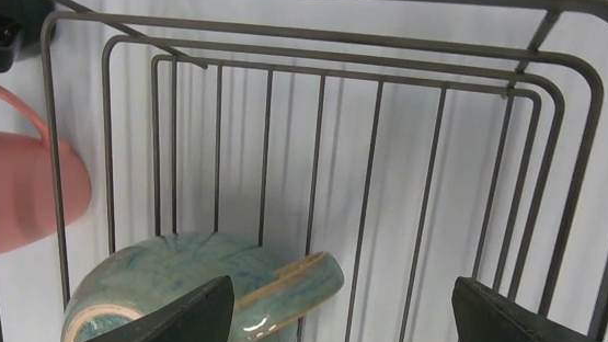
Question: Is the perpendicular distance from the green speckled cup to the gripper's pointing axis greater than 0.04 meters?
(a) Yes (b) No
Answer: (a) Yes

Question: If the gripper travels 0.1 meters the way it's pointing, do its fingertips stop short of the point level with the rack located at 280,52?
(a) No (b) Yes
Answer: (b) Yes

Question: which way does the rack located at 280,52 need to move to get to the pink mug? left or right?
(a) right (b) left
Answer: (b) left

Question: The green speckled cup is staying where it is; to get the pink mug there, must it go farther from the camera or closer to it?
(a) closer (b) farther
Answer: (a) closer

Question: Which horizontal direction in the frame should the gripper slide to get away from the small handle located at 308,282?
(a) left (b) right
Answer: (b) right

Question: Tell me whether the pink mug needs to go down or up in the image to reach the green speckled cup.
(a) down (b) up
Answer: (a) down

Question: On the screen, to get to the pink mug, which vertical direction does the rack located at 280,52 need to take?
(a) up (b) down
Answer: (b) down

Question: in the photo, does the pink mug have to go down or up to get to the small handle?
(a) up (b) down
Answer: (b) down

